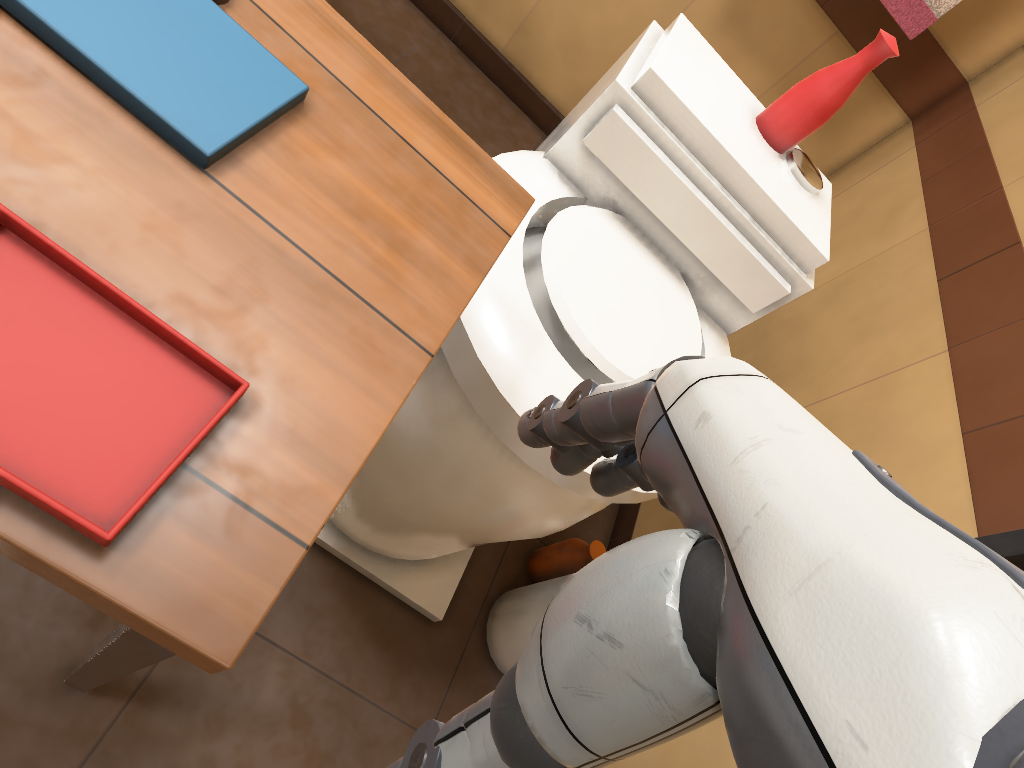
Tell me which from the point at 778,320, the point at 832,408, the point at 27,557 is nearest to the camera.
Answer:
the point at 27,557

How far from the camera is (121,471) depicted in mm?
264

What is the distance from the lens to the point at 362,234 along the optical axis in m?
0.395

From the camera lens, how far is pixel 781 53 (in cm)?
168.4

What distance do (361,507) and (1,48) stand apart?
782 millimetres

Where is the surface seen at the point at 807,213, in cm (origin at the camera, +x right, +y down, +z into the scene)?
(39.5, -22.8, 83.4)

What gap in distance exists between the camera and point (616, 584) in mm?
98

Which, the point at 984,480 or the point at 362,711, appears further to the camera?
the point at 362,711

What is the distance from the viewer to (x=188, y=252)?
32.3cm

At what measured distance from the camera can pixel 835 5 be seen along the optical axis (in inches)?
61.73

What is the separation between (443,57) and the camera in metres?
1.896

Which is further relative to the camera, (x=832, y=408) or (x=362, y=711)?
(x=832, y=408)

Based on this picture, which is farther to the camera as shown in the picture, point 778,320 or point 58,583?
point 778,320

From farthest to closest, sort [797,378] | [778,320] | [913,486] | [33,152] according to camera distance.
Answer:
[778,320], [797,378], [913,486], [33,152]

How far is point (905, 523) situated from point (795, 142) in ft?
2.965

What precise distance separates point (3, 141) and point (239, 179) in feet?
0.345

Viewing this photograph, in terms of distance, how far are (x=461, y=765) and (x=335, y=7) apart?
6.485ft

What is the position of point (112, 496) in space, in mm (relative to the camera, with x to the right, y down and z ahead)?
(-165, 47, 258)

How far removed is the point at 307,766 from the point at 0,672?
0.436m

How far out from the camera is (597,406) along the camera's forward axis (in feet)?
0.549

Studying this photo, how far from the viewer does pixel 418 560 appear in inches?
45.98

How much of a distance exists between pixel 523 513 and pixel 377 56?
561mm

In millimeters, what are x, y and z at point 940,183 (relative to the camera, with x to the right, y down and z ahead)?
(961, -450, 1397)
